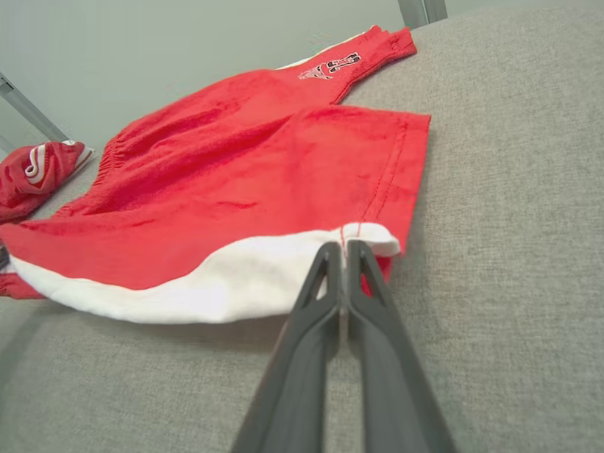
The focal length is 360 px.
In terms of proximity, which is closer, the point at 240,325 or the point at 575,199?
the point at 575,199

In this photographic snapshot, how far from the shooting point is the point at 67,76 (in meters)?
0.783

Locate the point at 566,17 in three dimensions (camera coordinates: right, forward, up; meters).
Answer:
(0.166, 0.209, 0.132)

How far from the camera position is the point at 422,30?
297 millimetres

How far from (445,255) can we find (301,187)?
0.077 m

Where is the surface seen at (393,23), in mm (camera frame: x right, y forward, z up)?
(147, 562, 326)

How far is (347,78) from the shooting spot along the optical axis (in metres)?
0.256

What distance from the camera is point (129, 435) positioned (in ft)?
0.538

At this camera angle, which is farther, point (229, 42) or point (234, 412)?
point (229, 42)

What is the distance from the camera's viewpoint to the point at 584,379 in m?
0.099

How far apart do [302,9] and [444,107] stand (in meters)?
0.482

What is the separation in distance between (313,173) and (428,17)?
515 millimetres

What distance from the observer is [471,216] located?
0.145 meters

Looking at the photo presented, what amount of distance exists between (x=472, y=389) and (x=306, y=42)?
2.058 feet

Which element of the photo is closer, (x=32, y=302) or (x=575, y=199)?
(x=575, y=199)

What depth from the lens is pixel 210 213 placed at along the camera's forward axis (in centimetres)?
21.1

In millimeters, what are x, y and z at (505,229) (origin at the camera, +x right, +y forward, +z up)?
(79, 135, -1)

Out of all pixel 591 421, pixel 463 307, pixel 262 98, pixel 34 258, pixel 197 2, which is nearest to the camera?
pixel 591 421

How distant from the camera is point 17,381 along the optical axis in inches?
9.10

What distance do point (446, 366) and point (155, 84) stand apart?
2.617 feet

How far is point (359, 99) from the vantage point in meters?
0.247

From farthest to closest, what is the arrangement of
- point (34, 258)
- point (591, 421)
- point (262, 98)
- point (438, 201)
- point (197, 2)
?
point (197, 2), point (262, 98), point (34, 258), point (438, 201), point (591, 421)

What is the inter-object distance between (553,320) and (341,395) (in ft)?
0.246
